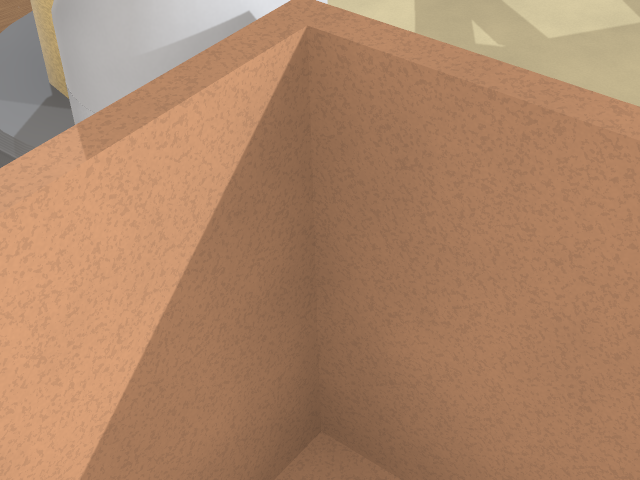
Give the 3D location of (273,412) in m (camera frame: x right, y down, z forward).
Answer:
(-0.011, 0.041, 0.227)

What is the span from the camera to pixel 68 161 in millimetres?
146

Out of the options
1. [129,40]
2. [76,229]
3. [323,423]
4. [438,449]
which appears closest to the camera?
[76,229]

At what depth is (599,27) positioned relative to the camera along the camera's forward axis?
1.406 feet

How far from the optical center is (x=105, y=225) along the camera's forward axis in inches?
6.11

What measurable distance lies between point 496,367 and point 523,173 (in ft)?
0.159

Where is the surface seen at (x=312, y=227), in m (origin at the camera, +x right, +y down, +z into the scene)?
(-0.002, -0.003, 0.208)

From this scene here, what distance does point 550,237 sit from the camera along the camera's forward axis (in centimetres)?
16.8

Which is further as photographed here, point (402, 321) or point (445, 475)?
point (445, 475)

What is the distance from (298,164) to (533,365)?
0.061 m

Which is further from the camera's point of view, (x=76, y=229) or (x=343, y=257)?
(x=343, y=257)

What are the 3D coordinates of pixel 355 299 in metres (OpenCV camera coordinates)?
(0.008, 0.013, 0.213)

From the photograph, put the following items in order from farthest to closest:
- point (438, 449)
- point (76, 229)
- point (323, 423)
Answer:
point (323, 423) > point (438, 449) > point (76, 229)

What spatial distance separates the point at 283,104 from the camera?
7.16 inches

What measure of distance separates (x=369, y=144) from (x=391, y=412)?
0.242ft

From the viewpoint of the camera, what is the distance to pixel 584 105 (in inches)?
6.10

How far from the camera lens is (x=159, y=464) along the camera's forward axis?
196mm

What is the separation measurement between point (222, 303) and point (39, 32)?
0.167 m

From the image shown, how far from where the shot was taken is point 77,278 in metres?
0.155

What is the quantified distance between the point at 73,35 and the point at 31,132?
0.118 metres

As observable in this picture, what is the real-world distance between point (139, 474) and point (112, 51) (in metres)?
0.085

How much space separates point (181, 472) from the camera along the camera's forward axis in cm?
20.4

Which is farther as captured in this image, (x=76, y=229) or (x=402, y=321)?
(x=402, y=321)
